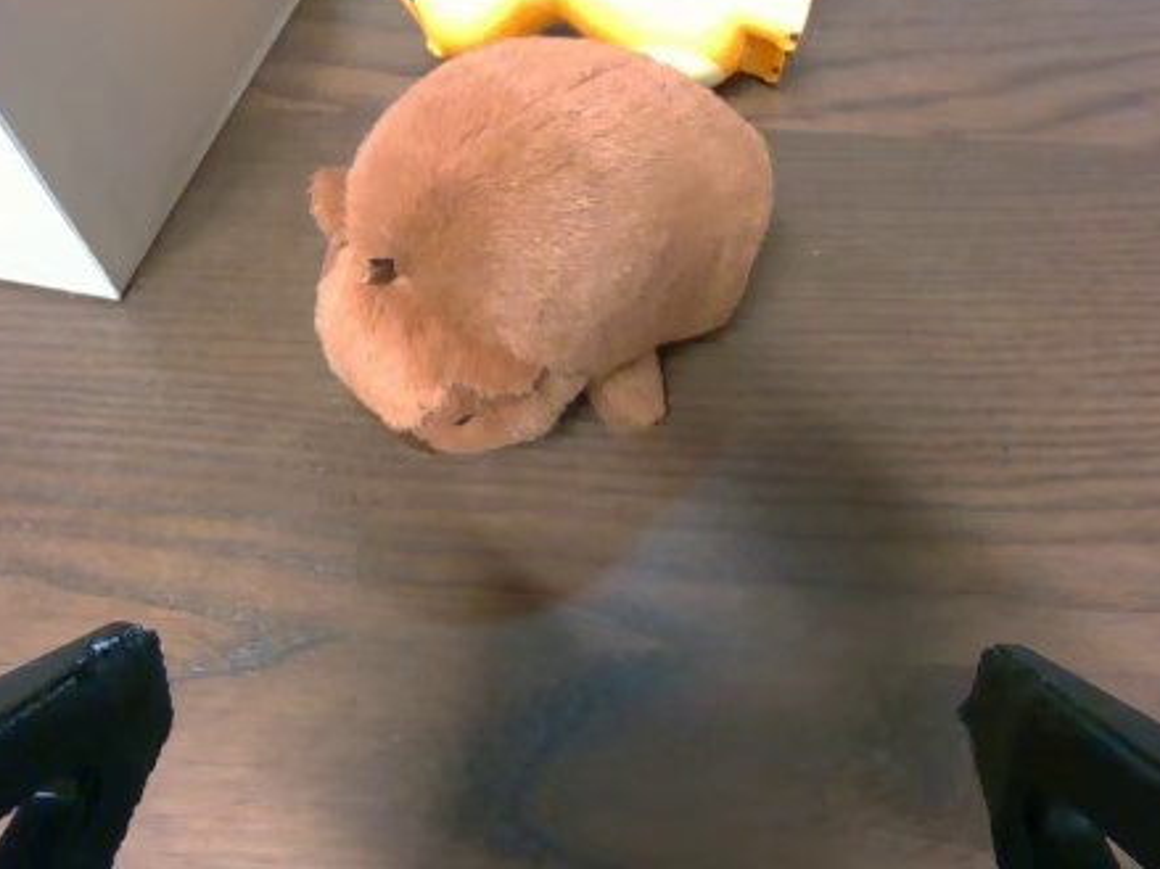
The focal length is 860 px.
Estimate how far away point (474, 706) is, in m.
0.190
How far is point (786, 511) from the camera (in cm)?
21.6
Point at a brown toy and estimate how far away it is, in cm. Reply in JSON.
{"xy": [543, 212], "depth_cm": 17.4}
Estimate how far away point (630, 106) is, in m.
0.177
